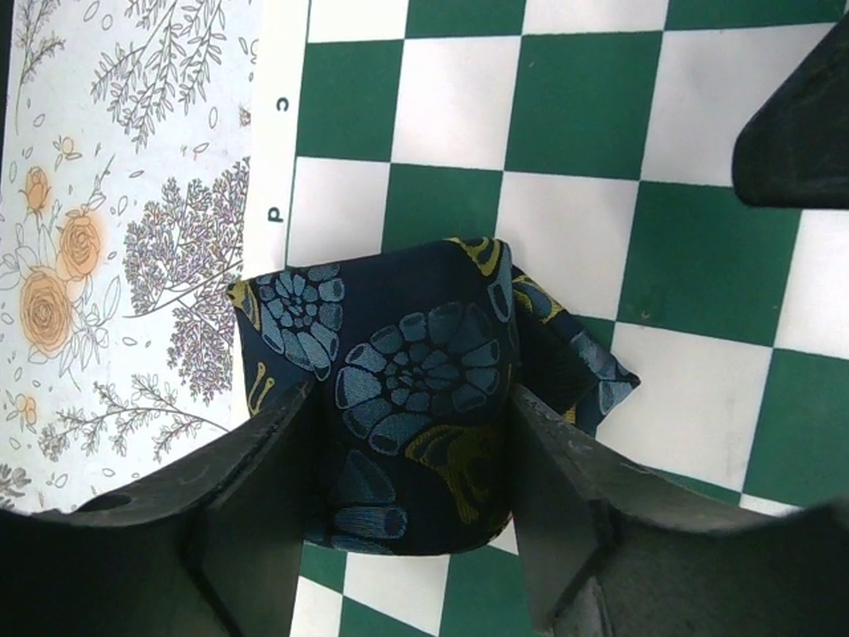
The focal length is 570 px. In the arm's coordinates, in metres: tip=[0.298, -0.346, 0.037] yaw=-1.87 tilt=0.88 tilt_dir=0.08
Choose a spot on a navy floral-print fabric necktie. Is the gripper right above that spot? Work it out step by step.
Navy floral-print fabric necktie: pixel (422, 325)
Spot straight below the gripper: (410, 396)
Error right in the picture: about 0.014 m
Error up in the picture: about 0.021 m
Picture right, in the arm's axes = (cos(yaw), sin(yaw)) = (cos(-1.87), sin(-1.87)) = (-0.295, -0.956)
Picture up, in the arm's axes = (-sin(yaw), cos(yaw)) = (0.956, -0.295)
Move = error right * picture right + error up * picture up = 0.014 * (-0.295, -0.956) + 0.021 * (0.956, -0.295) = (0.016, -0.020) m
Target = tip + move = (0.298, -0.346) + (0.016, -0.020) = (0.314, -0.366) m
Length of the move = sqrt(0.016^2 + (-0.020)^2) = 0.026 m
Lined up (within 0.02 m)? 0.026 >= 0.02, so no
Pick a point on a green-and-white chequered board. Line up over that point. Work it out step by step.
Green-and-white chequered board: pixel (523, 120)
Spot straight below the gripper: (410, 396)
Error right in the picture: about 0.022 m
Error up in the picture: about 0.076 m
Picture right, in the arm's axes = (cos(yaw), sin(yaw)) = (cos(-1.87), sin(-1.87)) = (-0.295, -0.956)
Picture up, in the arm's axes = (-sin(yaw), cos(yaw)) = (0.956, -0.295)
Move = error right * picture right + error up * picture up = 0.022 * (-0.295, -0.956) + 0.076 * (0.956, -0.295) = (0.066, -0.043) m
Target = tip + move = (0.298, -0.346) + (0.066, -0.043) = (0.364, -0.389) m
Length of the move = sqrt(0.066^2 + (-0.043)^2) = 0.079 m
Lined up before moving (within 0.02 m)? 0.079 >= 0.02, so no
